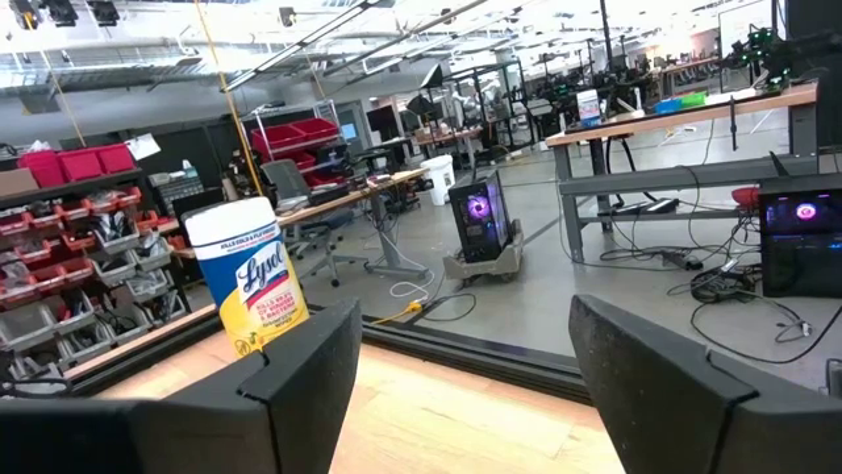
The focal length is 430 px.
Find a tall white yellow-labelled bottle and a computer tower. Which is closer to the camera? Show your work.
Tall white yellow-labelled bottle: at (234, 235), depth ≈ 50.3 cm
Computer tower: at (478, 203), depth ≈ 250.9 cm
Comparison: 50.3 < 250.9
Closer to the camera: tall white yellow-labelled bottle
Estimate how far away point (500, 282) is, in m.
2.616
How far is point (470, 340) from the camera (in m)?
0.477
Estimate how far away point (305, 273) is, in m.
3.657
